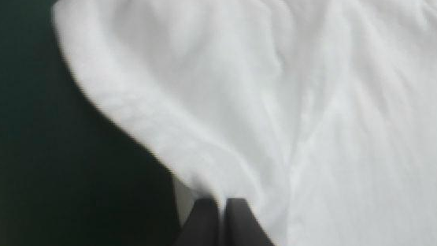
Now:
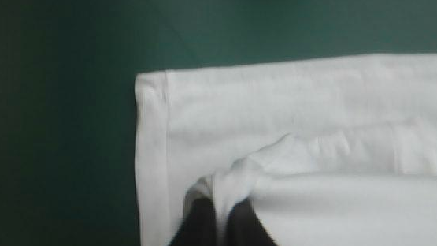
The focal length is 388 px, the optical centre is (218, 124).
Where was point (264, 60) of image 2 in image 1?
out of view
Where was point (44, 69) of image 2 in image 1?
out of view
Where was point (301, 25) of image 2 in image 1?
out of view
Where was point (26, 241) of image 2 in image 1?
[24, 121]
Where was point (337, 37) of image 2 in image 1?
out of view
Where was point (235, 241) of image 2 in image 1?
on the gripper
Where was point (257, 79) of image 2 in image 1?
out of view
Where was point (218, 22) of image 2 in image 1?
out of view
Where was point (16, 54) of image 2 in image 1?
out of view
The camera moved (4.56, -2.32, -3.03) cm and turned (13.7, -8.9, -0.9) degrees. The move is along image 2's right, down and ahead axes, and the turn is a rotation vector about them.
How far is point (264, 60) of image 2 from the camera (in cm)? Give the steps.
Match in image 1: out of view, so can't triangulate
Depth ≈ 27.1 cm
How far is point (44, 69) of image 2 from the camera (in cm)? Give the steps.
Match in image 1: out of view, so can't triangulate
Depth ≈ 25.0 cm
